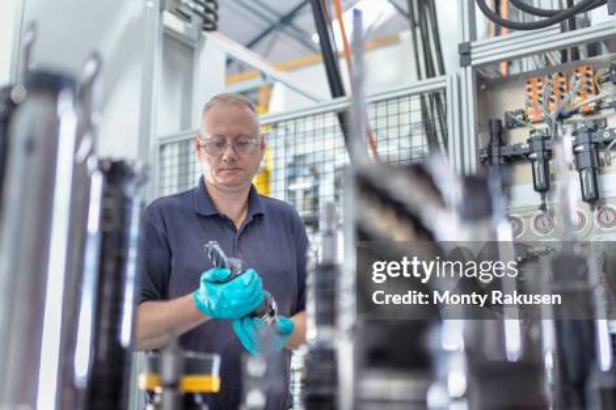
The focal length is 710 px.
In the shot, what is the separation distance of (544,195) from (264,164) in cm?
98

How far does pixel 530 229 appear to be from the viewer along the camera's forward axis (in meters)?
1.57

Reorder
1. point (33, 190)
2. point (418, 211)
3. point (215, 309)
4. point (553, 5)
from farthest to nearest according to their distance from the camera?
point (553, 5) → point (215, 309) → point (418, 211) → point (33, 190)

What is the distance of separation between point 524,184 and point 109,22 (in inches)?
43.0

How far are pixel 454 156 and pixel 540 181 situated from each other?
23 centimetres

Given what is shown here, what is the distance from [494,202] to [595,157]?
123 cm

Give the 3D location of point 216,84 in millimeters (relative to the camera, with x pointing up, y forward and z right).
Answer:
(425, 2475, -321)

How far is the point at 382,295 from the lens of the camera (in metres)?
0.45

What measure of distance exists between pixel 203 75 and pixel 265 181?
0.46 meters

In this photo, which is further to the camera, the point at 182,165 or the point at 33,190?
the point at 182,165

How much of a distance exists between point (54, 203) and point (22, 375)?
3.2 inches

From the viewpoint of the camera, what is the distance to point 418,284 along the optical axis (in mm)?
453

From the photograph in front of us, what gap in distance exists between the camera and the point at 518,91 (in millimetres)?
1704

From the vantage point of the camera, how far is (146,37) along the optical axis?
1.87 meters

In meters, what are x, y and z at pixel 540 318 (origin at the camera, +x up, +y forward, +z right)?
(-0.07, 0.43, 0.14)

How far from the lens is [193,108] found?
233 centimetres

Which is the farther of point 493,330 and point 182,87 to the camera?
point 182,87

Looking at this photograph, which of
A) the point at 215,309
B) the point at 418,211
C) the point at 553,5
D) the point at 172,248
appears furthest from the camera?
the point at 553,5

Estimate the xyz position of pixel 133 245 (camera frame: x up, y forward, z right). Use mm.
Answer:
(-23, 403, -101)

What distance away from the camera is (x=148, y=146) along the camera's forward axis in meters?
2.07

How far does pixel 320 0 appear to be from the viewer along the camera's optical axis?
2.16 meters

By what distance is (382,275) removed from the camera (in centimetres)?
44

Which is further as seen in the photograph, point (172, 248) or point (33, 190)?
point (172, 248)
